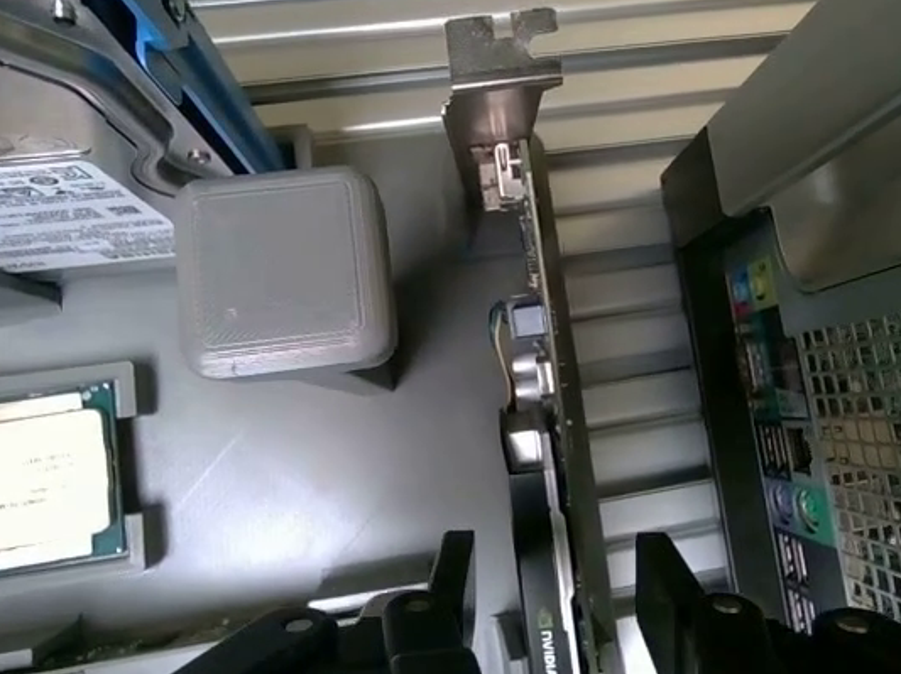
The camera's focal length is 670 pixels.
<question>distance from camera to the hard drive? I need it in centimeters.</question>
<answer>15.2 centimeters</answer>
<question>Camera distance of the CPU? I need it in centimeters.</question>
<answer>19.9 centimeters</answer>
<question>which is nearer, the gpu or the grey block</question>
<answer>the grey block</answer>
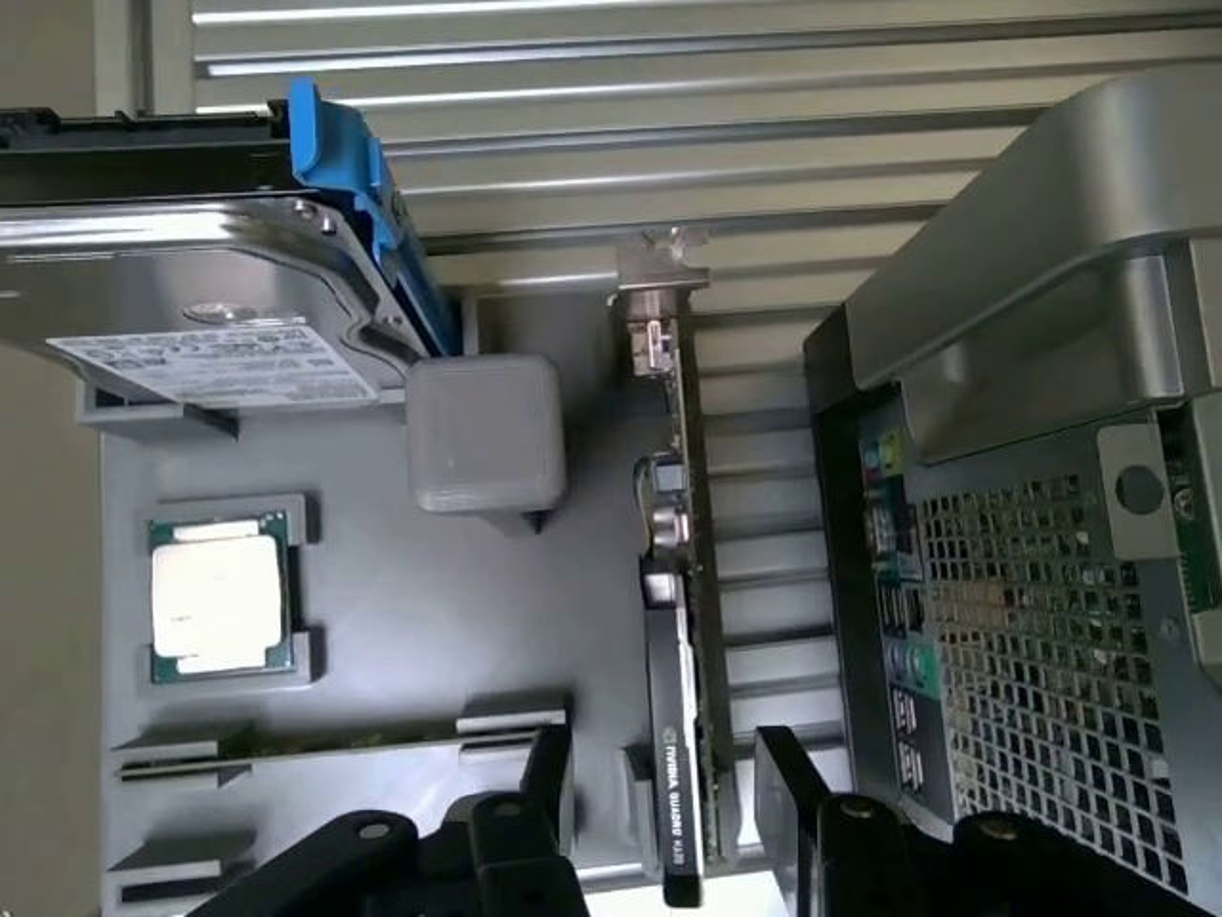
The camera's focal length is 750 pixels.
<question>distance from camera to the rounded grey block? I need it in centimeters.</question>
<answer>13.6 centimeters</answer>
<question>Camera distance of the grey metal computer case? I need it in centimeters.</question>
<answer>17.7 centimeters</answer>
<question>which is nearer, the square silver processor chip or the gpu</question>
<answer>the gpu</answer>
